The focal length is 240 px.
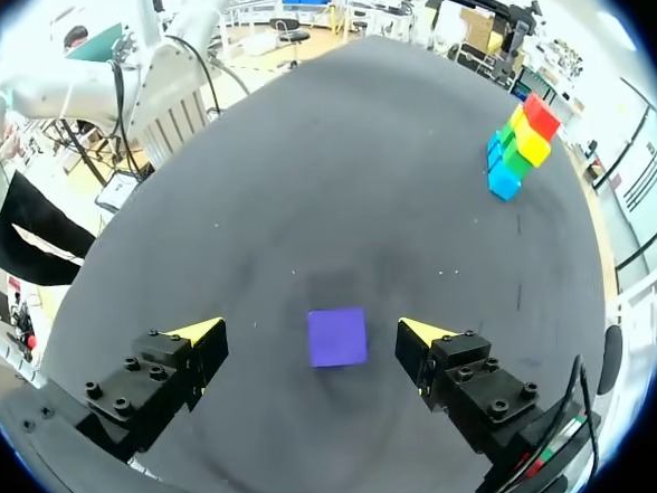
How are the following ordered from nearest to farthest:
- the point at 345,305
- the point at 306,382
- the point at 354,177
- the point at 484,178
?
1. the point at 306,382
2. the point at 345,305
3. the point at 354,177
4. the point at 484,178

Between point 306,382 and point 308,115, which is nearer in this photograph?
point 306,382

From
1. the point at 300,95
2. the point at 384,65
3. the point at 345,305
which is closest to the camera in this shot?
the point at 345,305

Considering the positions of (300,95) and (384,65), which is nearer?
(300,95)

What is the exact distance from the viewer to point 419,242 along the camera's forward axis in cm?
18.1

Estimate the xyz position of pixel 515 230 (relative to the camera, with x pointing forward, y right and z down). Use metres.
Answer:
(0.198, 0.205, -0.015)

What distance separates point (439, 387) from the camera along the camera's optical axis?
0.06 meters

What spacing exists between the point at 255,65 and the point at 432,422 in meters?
2.97

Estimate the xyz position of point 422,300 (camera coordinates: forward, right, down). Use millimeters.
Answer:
(160, 69, 39)

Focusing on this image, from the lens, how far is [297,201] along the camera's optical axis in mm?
190

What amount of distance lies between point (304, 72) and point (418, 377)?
0.42 meters

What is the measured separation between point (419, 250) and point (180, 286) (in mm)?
185

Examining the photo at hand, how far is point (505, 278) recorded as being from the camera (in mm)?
172

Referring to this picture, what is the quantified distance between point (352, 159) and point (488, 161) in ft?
0.63

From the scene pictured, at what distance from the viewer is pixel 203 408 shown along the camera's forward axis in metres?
0.11

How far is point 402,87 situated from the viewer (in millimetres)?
312

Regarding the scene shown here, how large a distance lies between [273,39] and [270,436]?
11.467 feet

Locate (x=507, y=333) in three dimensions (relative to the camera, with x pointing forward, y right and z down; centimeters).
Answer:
(14.9, 15.4, 7.5)

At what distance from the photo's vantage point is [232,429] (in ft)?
0.36

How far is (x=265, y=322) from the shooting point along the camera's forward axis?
0.14m

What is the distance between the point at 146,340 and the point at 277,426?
100mm

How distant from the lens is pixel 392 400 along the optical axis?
12.6 centimetres
